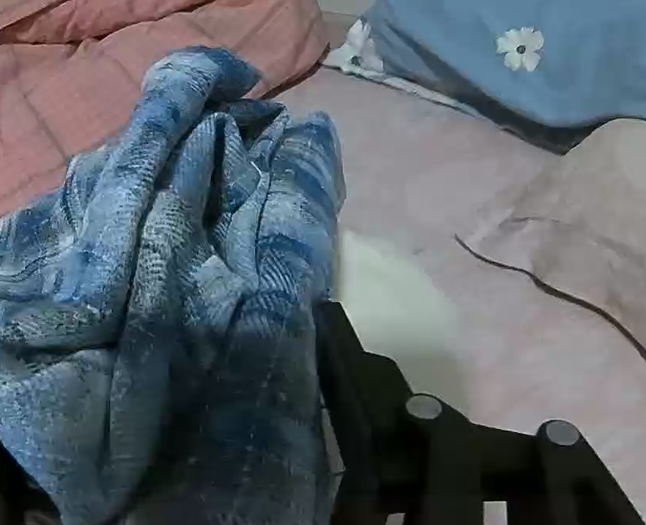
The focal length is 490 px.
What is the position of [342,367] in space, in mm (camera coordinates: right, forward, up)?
(5, 98, -21)

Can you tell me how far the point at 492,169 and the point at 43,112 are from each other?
449mm

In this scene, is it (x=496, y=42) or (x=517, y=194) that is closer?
(x=517, y=194)

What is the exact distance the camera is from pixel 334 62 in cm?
58.7

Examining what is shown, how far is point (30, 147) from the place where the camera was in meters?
0.42

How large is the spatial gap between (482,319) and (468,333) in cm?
1.3

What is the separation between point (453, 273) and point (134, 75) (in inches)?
15.65

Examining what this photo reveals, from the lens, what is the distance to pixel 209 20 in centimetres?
50.7

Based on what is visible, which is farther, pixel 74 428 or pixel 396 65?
pixel 396 65

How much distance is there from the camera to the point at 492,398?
0.23m

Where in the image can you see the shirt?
(155, 288)

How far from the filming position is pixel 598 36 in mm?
323

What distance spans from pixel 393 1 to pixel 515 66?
0.18 m

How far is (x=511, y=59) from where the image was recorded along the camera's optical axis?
15.33 inches

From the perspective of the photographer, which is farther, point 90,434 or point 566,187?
point 566,187

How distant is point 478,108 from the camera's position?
1.428 feet

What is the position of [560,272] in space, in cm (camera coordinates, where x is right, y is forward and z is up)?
(14.2, 26.5, -1.1)

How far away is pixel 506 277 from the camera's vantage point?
11.47 inches
